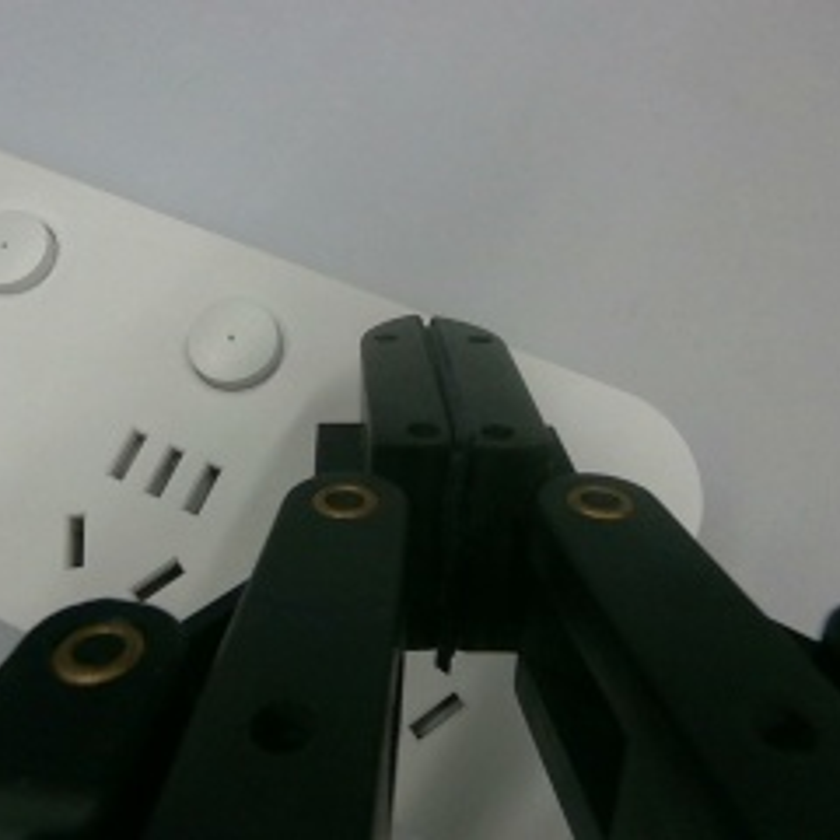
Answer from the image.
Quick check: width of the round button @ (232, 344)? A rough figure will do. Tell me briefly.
14 millimeters
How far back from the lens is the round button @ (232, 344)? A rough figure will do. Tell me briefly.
I'd say 118 millimeters.
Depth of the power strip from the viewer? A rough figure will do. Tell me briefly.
Estimated at 119 millimeters.
